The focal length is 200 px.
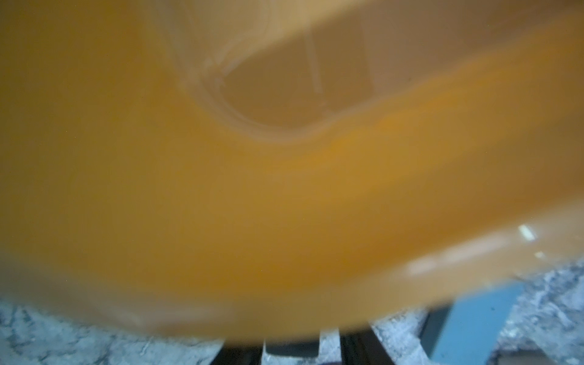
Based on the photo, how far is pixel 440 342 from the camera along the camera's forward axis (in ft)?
0.283

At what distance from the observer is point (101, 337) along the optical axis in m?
0.105

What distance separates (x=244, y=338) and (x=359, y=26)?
8.8cm

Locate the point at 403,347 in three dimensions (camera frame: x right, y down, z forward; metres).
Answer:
(0.050, 0.073, 0.098)

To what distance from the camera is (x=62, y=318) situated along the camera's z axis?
0.336 feet

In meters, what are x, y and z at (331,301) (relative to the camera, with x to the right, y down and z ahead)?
(0.007, 0.025, 0.047)

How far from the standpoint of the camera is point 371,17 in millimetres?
64

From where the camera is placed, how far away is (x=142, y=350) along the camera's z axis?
0.106m

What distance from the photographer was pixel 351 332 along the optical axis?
67 mm

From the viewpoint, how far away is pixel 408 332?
96mm

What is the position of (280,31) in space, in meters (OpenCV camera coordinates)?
(-0.006, -0.047, 0.066)

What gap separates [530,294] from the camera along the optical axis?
0.089 meters

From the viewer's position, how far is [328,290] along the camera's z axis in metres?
0.048
